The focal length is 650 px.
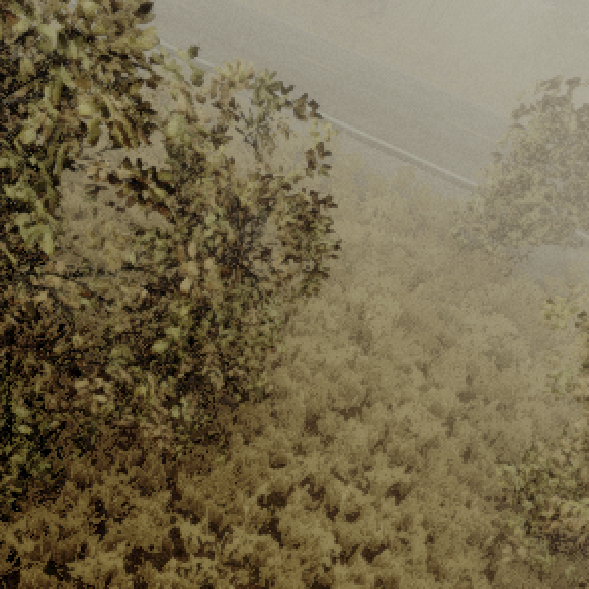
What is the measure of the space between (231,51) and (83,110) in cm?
1839

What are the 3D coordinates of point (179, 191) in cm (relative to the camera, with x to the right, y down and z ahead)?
(-115, -95, 661)

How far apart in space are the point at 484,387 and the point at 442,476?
9.26ft

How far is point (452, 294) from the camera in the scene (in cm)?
1238

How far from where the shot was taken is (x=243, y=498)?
22.5 ft

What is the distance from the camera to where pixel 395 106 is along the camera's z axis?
66.7ft

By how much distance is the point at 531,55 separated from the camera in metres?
33.9

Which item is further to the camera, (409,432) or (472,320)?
(472,320)

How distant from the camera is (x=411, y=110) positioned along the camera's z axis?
20445 mm

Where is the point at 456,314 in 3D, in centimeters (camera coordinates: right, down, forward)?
(283, 46, 1178)

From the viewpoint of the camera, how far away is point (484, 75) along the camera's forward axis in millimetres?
26270

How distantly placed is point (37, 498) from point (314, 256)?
3.62 meters

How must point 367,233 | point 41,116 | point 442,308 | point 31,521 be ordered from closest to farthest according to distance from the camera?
point 41,116 → point 31,521 → point 442,308 → point 367,233

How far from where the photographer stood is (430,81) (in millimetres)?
24587

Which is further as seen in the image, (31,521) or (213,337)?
(213,337)

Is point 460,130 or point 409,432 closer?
point 409,432

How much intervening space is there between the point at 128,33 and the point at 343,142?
1417 centimetres

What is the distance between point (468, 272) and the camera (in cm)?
1292

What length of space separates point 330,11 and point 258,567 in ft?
84.7

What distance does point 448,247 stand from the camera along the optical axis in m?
13.8

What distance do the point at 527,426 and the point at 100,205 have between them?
7726mm

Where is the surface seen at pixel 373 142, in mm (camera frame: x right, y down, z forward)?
(1959, -3673, 17823)

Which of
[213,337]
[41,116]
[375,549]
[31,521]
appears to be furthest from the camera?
[375,549]
